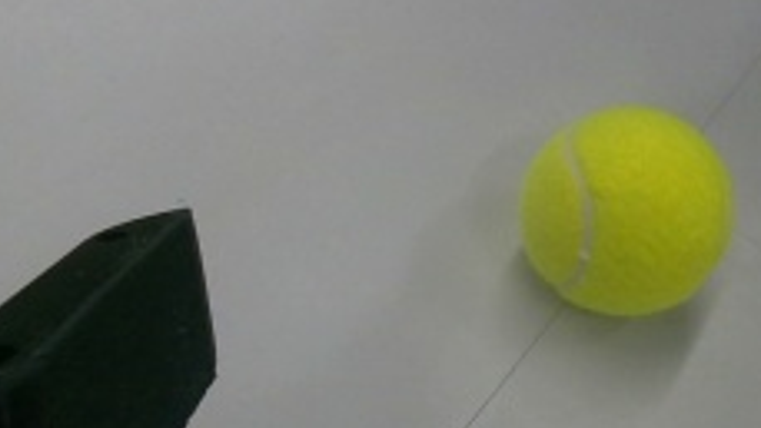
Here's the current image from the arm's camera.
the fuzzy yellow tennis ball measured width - 6.2 cm.
